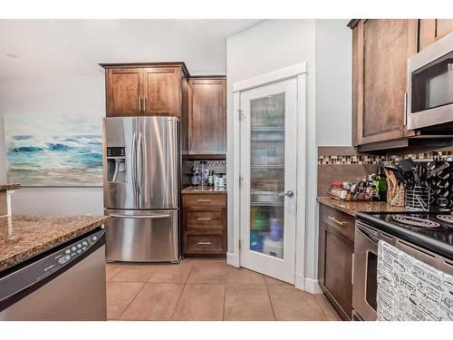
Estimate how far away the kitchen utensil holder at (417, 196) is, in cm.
162.8
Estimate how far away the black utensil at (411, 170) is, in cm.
164.6
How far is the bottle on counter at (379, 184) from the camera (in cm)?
206.8
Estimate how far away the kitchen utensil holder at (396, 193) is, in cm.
184.3
